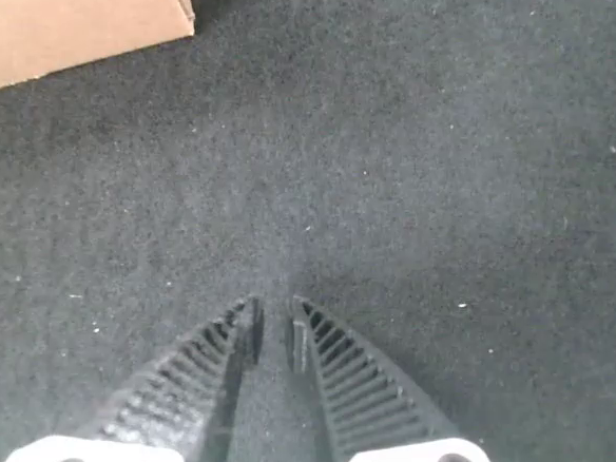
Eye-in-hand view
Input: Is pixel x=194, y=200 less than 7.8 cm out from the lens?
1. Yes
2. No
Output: 2.
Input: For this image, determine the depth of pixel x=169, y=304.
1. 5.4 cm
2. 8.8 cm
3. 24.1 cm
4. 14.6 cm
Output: 4.
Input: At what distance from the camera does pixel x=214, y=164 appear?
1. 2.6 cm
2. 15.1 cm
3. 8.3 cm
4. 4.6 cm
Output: 2.
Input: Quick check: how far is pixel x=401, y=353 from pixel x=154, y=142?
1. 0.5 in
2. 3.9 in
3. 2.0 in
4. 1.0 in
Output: 2.
